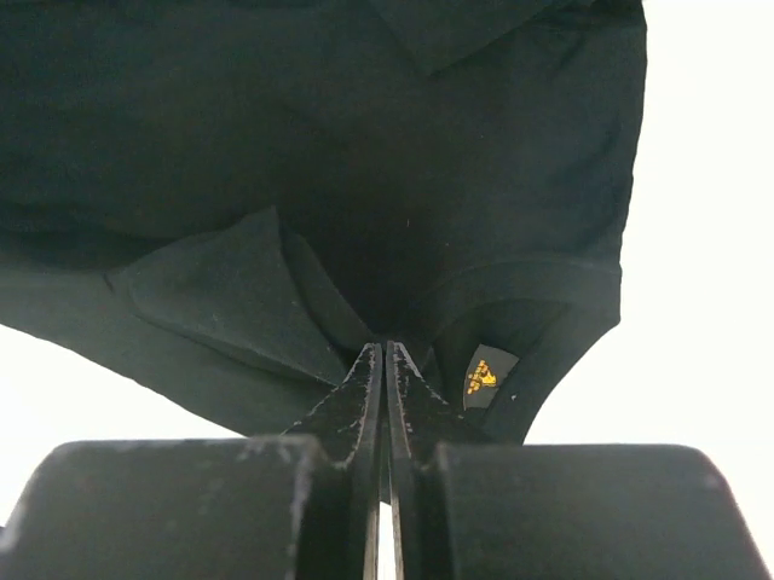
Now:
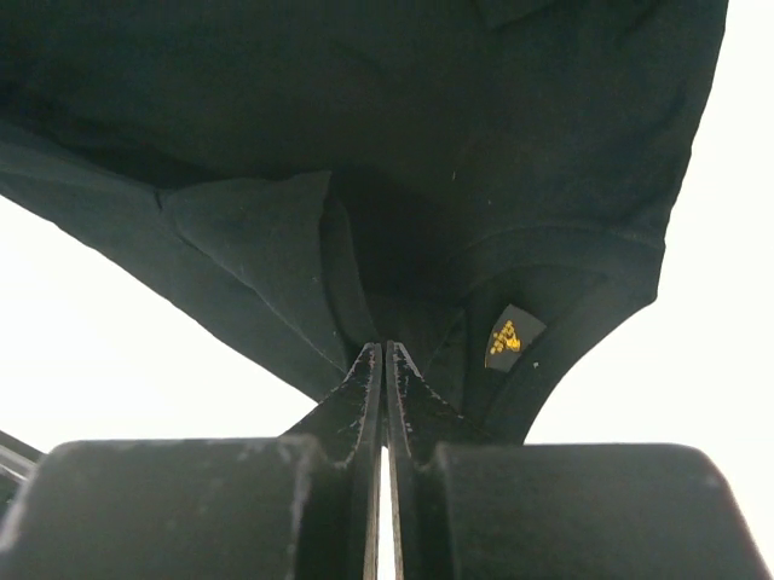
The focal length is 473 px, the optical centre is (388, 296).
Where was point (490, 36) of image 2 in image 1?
[426, 84]
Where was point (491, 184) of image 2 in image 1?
[446, 227]
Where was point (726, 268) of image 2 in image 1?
[681, 284]
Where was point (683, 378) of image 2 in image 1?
[656, 394]
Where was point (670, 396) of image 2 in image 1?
[646, 412]
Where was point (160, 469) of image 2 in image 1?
on the gripper
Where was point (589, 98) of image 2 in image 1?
[530, 135]
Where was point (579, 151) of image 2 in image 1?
[528, 187]
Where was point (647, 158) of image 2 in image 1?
[593, 187]
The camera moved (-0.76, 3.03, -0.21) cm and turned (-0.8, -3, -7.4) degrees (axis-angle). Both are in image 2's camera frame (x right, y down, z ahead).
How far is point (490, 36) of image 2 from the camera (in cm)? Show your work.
Match in image 1: (426, 84)
Lens distortion: small
Without the rotation = (426, 84) rotated by (0.8, 3, 7.4) degrees = (479, 83)
Parallax in y = 83 − 36 = 47 px
Pixels from centre = 83 − 296 = -213 px
Depth = (focal length × move down − pixels from centre × move ahead) ÷ parallax = (473 × 3.03 − (-213) × (-0.21)) ÷ 47 = (1433.19 − 44.73) ÷ 47 = 1388.46 ÷ 47 = 29.5 cm
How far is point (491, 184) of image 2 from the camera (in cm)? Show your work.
Match in image 1: (446, 227)
Lens distortion: small
Without the rotation = (446, 227) rotated by (0.8, 3, 7.4) degrees = (480, 229)
Parallax in y = 229 − 184 = 45 px
Pixels from centre = 229 − 296 = -67 px
Depth = (focal length × move down − pixels from centre × move ahead) ÷ parallax = (473 × 3.03 − (-67) × (-0.21)) ÷ 45 = (1433.19 − 14.07) ÷ 45 = 1419.12 ÷ 45 = 31.5 cm
